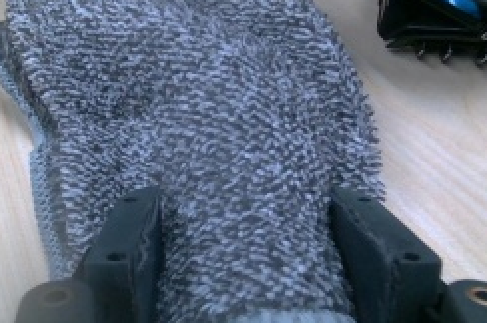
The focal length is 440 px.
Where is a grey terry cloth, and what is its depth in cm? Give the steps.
Pixel: (180, 82)
Opposite edges: (38, 218), (380, 157)
Size in pixels = √((380 − 38)² + (218 − 157)²) = 347 px
True size ≈ 8.4 cm
Depth = focal length × true size / size in pixels = 440 × 8.4 / 347 = 10.7 cm
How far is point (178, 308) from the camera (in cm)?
8.0
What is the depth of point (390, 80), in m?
0.147
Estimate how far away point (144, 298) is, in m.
0.074
